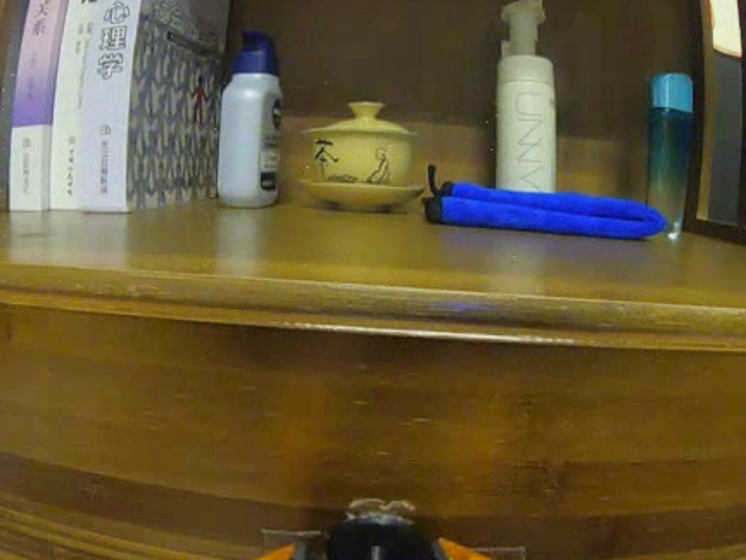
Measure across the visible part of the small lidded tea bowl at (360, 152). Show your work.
Actual size ≈ 6.9 cm
Opposite edges: (309, 156), (415, 156)
Size in the image = 415 − 309 = 106 px
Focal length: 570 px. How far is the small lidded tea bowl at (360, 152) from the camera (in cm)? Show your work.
Depth = focal length × actual size / size in the image = 570 × 6.9 / 106 = 37.1 cm
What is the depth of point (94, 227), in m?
0.232
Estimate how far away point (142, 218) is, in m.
0.279
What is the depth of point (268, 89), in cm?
34.4
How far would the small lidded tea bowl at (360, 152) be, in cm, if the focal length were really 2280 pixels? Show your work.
Depth = focal length × actual size / size in the image = 2280 × 6.9 / 106 = 148.4 cm
